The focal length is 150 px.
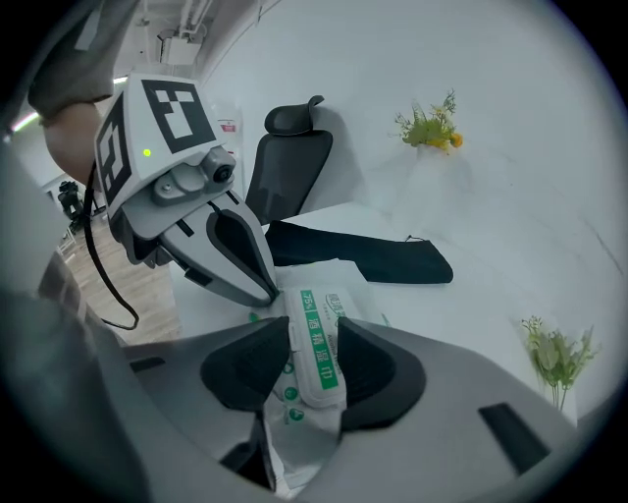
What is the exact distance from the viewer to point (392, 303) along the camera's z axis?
7.69 inches

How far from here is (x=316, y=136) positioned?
0.41 metres

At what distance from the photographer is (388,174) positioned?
0.40 metres

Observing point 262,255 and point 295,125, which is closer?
point 262,255

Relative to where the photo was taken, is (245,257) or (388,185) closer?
(245,257)

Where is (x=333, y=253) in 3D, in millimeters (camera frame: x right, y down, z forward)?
(28, 9, 245)

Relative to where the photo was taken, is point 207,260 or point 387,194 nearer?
point 207,260

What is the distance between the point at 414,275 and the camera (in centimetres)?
22.1

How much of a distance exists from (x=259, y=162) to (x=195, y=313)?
0.68 meters

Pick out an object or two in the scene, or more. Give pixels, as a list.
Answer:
- raised lid (317, 340)

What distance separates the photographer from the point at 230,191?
120 mm

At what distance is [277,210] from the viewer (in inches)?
22.81

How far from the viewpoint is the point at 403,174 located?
37.4cm

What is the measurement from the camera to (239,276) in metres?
0.10

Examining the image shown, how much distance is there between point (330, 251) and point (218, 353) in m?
0.22

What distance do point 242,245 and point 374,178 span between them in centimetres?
46.1

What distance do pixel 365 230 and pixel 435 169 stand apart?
252 mm

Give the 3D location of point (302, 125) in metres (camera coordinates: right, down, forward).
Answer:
(-0.044, -0.406, 0.405)
